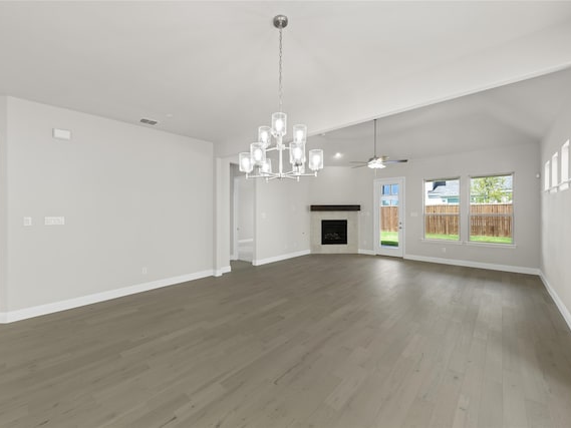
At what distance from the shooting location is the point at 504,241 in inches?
250

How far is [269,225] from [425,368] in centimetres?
528

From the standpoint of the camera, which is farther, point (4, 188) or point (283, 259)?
point (283, 259)

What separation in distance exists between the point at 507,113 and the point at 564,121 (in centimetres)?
119

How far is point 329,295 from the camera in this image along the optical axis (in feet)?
14.6

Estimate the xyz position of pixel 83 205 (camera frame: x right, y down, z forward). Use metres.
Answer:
(-3.17, -0.13, 3.94)

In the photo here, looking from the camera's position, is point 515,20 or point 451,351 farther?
point 451,351

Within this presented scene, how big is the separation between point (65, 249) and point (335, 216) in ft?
23.4

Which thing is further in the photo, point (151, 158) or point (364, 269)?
point (364, 269)

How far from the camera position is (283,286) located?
4974 mm

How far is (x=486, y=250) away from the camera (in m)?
6.50

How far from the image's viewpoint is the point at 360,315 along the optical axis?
3.61 meters

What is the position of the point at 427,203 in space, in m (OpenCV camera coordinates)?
(4.07, -0.29, 7.54)

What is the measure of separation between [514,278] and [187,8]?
7283 millimetres

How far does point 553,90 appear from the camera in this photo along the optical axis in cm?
362

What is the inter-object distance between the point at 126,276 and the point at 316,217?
589 cm

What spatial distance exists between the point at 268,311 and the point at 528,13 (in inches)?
159

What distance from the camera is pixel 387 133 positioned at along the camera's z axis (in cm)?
641

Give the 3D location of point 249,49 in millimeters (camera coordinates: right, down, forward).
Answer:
(-353, -1588, 2477)

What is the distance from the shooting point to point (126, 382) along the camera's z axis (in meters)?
2.15

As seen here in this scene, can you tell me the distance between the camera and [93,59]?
2571 millimetres

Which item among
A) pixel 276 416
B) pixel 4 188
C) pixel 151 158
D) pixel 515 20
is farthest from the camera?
pixel 151 158

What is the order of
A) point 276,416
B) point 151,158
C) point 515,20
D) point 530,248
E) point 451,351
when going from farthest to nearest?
1. point 530,248
2. point 151,158
3. point 451,351
4. point 515,20
5. point 276,416
